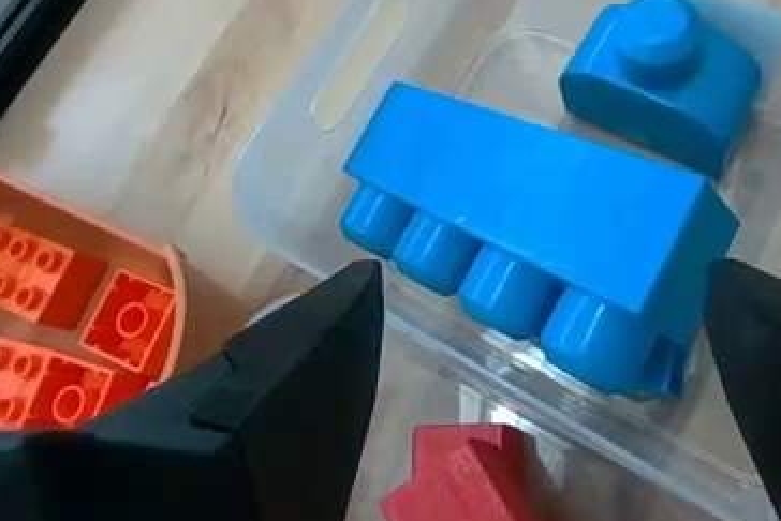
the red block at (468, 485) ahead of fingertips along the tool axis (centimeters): 4.3
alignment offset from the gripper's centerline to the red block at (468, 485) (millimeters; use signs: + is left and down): [+13, +81]
